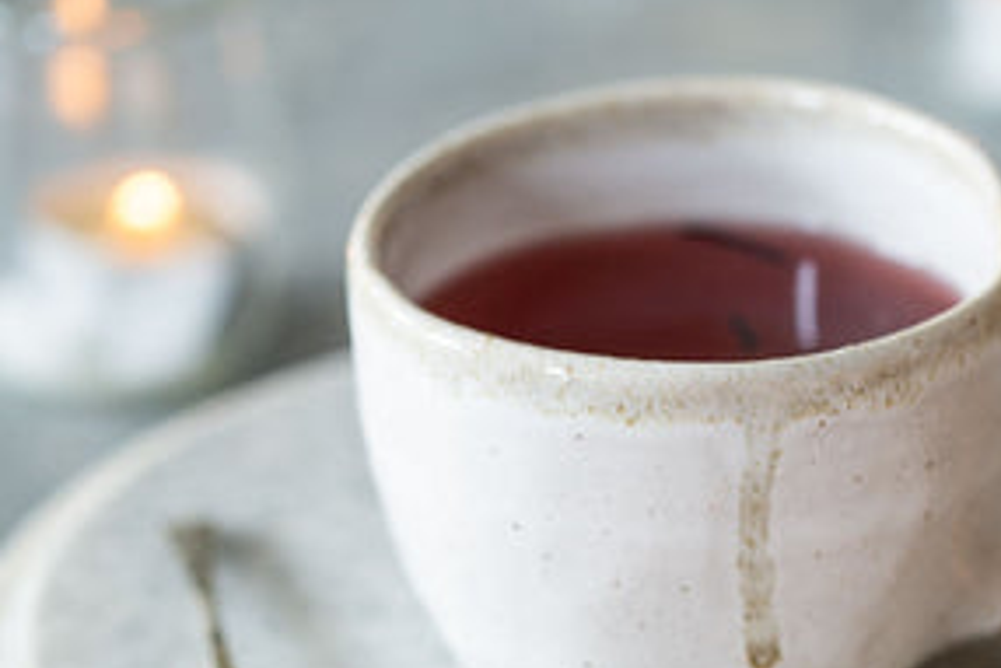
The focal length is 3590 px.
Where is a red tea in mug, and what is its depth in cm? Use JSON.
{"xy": [687, 292], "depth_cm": 45.2}
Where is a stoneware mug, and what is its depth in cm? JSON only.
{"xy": [743, 459], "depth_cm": 40.0}
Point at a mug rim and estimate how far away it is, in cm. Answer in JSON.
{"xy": [677, 368], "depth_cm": 39.7}
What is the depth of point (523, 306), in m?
0.447
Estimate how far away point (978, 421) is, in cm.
41.3
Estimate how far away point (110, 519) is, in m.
0.478
